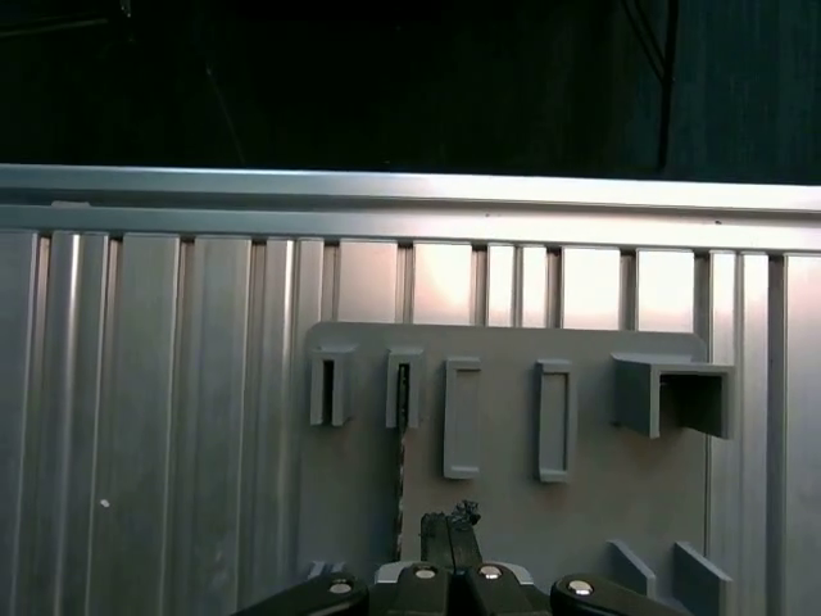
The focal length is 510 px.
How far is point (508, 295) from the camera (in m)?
0.27
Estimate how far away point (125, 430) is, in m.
0.27
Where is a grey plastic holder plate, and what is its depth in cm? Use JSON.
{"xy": [559, 429], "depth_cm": 25.4}
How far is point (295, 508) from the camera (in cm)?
26.7
